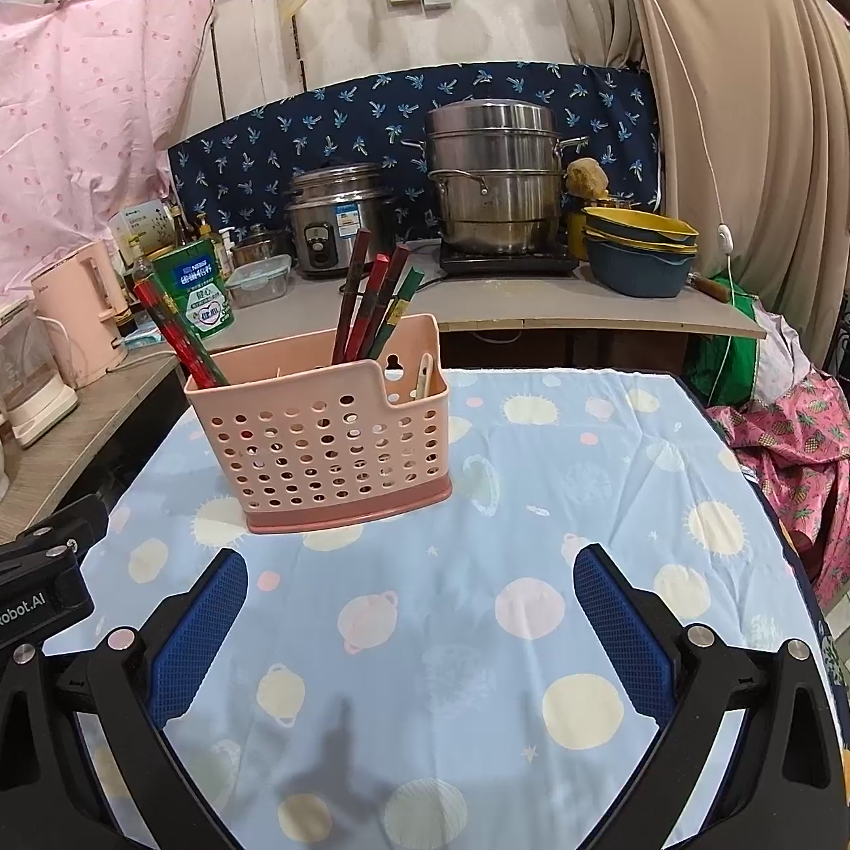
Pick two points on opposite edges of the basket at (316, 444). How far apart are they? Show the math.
Actual size ≈ 15.9 cm
Edges: (306, 334), (343, 524)
Apparent size = √((343 − 306)² + (524 − 334)²) = 194 px
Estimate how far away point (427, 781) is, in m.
0.170
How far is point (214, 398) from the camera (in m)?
0.249
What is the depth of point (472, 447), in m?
0.394
